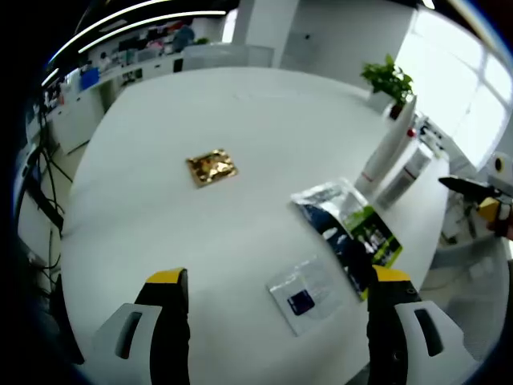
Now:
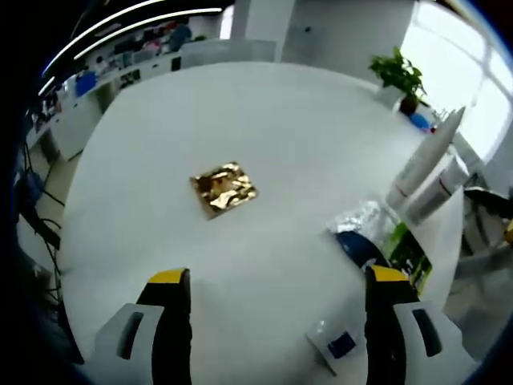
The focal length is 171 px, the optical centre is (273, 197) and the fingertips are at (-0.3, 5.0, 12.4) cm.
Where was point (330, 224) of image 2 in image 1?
[295, 197]
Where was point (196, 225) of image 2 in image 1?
[186, 194]
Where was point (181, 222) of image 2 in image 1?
[175, 190]
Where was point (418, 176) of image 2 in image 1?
[380, 161]
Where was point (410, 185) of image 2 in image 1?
[375, 171]
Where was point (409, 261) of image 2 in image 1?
[375, 238]
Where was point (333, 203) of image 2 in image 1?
[300, 183]
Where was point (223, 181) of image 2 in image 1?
[210, 162]
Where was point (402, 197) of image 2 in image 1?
[369, 183]
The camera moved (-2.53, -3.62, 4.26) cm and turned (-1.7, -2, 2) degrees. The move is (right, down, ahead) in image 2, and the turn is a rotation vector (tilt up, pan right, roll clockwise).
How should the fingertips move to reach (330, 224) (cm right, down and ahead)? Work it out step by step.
Same point in image 1: (295, 197)
Lens distortion: small
With the camera's turn undone = (295, 197) rotated by (1.7, 2, -2) degrees = (301, 191)
Shift in y = 191 - 224 = -33 px
Pixels from centre = 191 - 197 = -6 px
Depth = (focal length × move down - pixels from centre × move ahead) / shift = (171 × (-3.62) - (-6) × 4.26) / (-33) = (-619.02 - (-25.56)) / (-33) = -593.46 / (-33) = 18.0 cm
Right of the camera ≈ 6.4 cm
Down from the camera ≈ 3.0 cm
Offset = (right, down, depth) - fingertips = (6.4, 3.0, 18.0) - (-0.3, 5.0, 12.4) = (6.7, -2.0, 5.6) cm
Would the fingertips close on that exact spot? no
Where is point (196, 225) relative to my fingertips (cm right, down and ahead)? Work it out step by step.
Same point in image 1: (186, 194)
Lens distortion: too large to triangulate
Depth by eye ≈ 15.5 cm
Right of the camera ≈ -7.6 cm
Down from the camera ≈ 2.8 cm
Offset = (right, down, depth) - fingertips = (-7.6, 2.8, 15.5) - (-0.3, 5.0, 12.4) = (-7.3, -2.2, 3.1) cm
Would the fingertips close on that exact spot? no
